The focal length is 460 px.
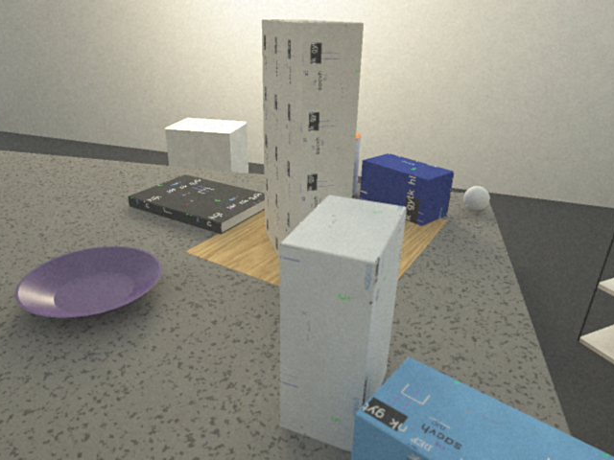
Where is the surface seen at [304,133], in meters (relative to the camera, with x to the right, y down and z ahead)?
(-0.003, -0.093, 0.445)

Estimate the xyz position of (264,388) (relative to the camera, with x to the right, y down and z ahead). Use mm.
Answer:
(-37, 139, 401)

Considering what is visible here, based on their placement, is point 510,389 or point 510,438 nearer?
point 510,438

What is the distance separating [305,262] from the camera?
293 mm

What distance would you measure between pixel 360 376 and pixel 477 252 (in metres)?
0.39

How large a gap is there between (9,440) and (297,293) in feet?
0.83

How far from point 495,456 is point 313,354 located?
0.12 meters

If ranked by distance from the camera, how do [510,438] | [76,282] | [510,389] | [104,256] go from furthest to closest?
1. [104,256]
2. [76,282]
3. [510,389]
4. [510,438]

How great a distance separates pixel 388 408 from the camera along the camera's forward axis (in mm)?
289

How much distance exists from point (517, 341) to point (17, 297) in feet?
1.70

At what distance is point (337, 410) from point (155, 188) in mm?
577

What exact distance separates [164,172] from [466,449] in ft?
2.65

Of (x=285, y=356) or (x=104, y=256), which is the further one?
(x=104, y=256)

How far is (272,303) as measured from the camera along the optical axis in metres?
0.52

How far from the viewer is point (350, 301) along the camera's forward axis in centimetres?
29.2

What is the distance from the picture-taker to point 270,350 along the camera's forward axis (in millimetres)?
447

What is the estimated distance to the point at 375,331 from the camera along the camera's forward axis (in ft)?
1.05

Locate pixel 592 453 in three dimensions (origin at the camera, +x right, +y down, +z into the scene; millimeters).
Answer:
(160, 125, 264)

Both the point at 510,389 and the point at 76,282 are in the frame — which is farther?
the point at 76,282

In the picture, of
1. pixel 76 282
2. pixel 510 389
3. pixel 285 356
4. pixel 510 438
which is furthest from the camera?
pixel 76 282

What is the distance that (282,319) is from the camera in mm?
319

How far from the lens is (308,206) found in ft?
1.57

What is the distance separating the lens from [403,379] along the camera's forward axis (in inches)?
12.30
